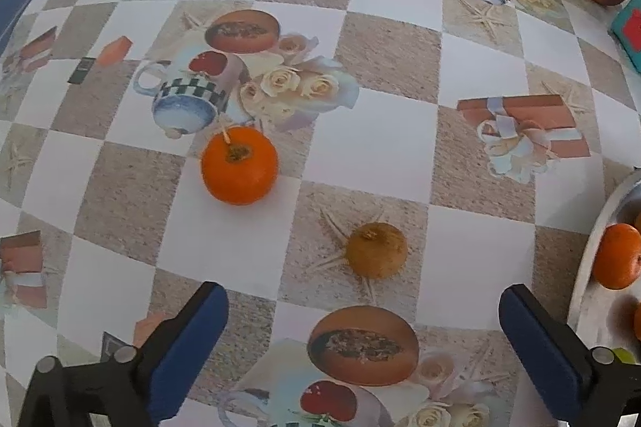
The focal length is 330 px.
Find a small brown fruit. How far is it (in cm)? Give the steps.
Location: (377, 250)
Edge pixels: (345, 250), (407, 250)
Apparent size = 407 - 345 = 62 px
Physical size ~ 2.6 cm
Depth = focal length * physical size / apparent size = 330 * 2.6 / 62 = 13.8 cm
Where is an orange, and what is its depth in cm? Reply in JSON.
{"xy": [237, 170], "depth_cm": 13.2}
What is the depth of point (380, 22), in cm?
20.0
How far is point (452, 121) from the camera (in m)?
0.183
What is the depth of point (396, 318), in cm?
14.8
